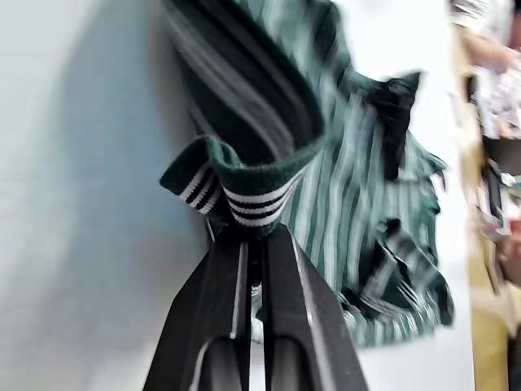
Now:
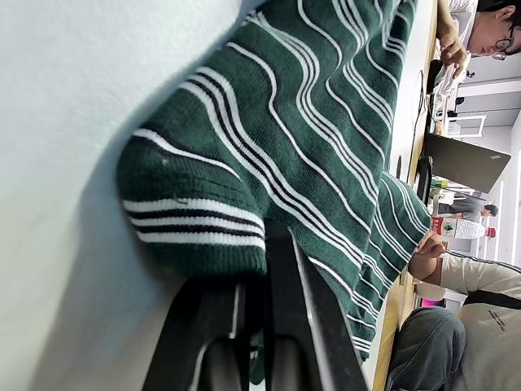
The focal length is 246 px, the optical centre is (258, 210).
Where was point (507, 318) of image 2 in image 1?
out of view
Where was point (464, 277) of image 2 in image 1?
out of view
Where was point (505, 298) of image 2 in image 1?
out of view
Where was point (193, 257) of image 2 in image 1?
moved
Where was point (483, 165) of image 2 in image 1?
out of view
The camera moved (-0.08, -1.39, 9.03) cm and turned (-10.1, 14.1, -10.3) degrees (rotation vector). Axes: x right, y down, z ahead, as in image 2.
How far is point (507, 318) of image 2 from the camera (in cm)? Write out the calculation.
Same point in image 1: out of view, so can't triangulate
Depth by eye ≈ 75.2 cm
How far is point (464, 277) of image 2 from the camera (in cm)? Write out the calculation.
Same point in image 1: out of view, so can't triangulate
Depth by eye ≈ 88.4 cm
